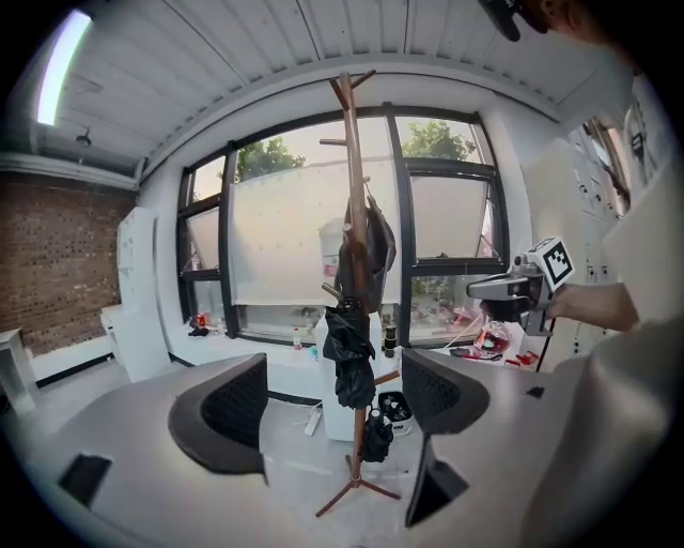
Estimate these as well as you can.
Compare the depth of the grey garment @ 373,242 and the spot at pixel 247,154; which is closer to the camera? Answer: The grey garment @ 373,242
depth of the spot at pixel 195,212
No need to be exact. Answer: 5 feet
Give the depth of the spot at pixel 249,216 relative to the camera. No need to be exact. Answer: 5 feet
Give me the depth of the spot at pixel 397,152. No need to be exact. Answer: 4 feet
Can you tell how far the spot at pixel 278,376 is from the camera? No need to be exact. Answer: 4 feet
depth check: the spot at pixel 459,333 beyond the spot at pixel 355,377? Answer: Yes
